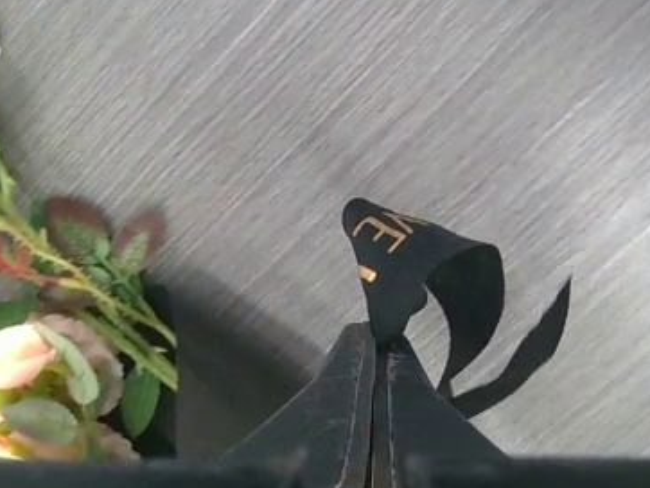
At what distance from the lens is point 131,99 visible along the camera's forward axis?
0.322 meters

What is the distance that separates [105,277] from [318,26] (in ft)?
0.465

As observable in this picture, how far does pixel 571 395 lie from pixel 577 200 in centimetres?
8.2

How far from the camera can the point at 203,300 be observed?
321 millimetres

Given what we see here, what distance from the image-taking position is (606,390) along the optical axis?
28.4 centimetres

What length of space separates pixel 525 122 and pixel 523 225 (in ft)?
0.137

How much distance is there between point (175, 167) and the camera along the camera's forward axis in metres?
0.320

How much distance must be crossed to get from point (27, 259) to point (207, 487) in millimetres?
298

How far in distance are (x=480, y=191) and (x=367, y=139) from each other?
53 mm

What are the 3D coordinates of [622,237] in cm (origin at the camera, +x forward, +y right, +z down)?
(27.7, 12.1, -0.3)

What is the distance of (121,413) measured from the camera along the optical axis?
313 millimetres

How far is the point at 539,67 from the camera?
28.1cm

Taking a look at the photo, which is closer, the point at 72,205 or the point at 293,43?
the point at 293,43

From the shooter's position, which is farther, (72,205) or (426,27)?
(72,205)

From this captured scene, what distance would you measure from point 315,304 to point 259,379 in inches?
1.64

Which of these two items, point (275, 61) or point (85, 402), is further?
point (275, 61)

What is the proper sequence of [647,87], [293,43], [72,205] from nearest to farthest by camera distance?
[647,87] → [293,43] → [72,205]

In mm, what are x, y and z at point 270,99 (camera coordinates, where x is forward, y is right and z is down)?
(308, -23, -62)

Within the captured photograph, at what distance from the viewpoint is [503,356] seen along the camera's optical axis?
0.293 m

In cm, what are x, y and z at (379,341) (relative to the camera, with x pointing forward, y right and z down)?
(13.3, 1.1, 1.9)

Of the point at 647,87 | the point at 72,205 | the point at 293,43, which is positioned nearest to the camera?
the point at 647,87

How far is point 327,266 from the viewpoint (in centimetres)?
30.7

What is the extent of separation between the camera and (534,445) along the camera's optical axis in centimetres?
29.3
